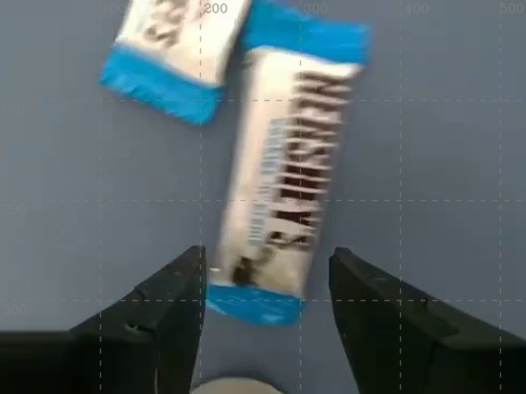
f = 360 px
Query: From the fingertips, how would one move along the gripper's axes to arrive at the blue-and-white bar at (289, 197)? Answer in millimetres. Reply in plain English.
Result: 5 millimeters right, 20 millimeters up and 2 millimeters forward to reach the blue-and-white bar at (289, 197).
